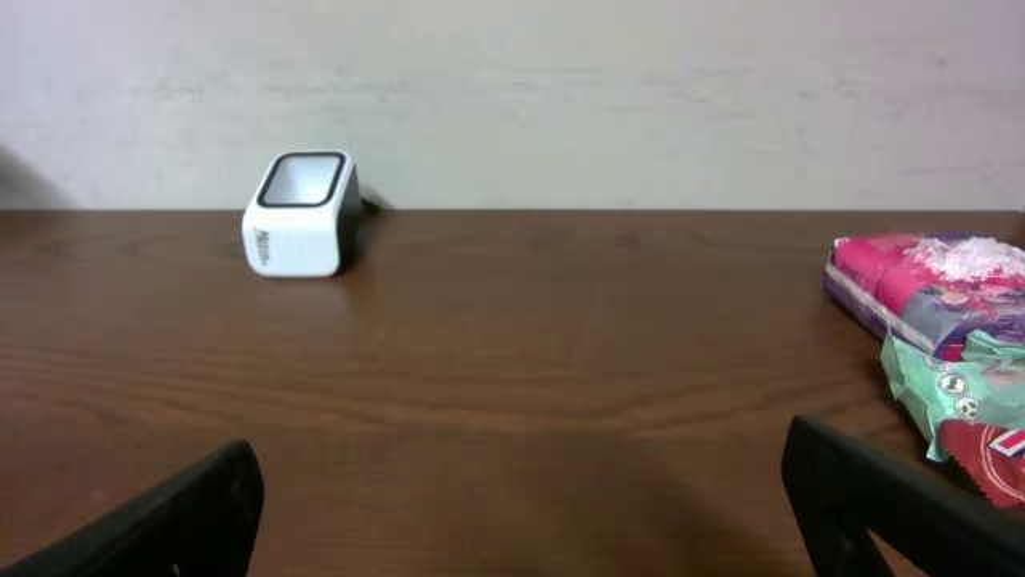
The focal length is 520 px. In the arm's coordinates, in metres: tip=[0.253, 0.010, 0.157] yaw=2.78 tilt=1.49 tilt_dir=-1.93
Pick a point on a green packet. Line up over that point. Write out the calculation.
Green packet: pixel (969, 390)
Where the gripper would land: below the image
Error right in the image ~ 0.253 m
Error up in the image ~ 0.159 m
Image right, in the arm's axes = (cos(yaw), sin(yaw)) = (cos(2.78), sin(2.78)) = (-0.935, 0.354)
Image up, in the arm's axes = (-sin(yaw), cos(yaw)) = (-0.354, -0.935)
Move = error right * image right + error up * image up = 0.253 * (-0.935, 0.354) + 0.159 * (-0.354, -0.935) = (-0.293, -0.059) m
Target = tip + move = (0.253, 0.010) + (-0.293, -0.059) = (-0.040, -0.049) m
Length of the move = sqrt((-0.293)**2 + (-0.059)**2) = 0.299 m
Lined up to begin with (within 0.02 m)? 0.299 >= 0.02, so no
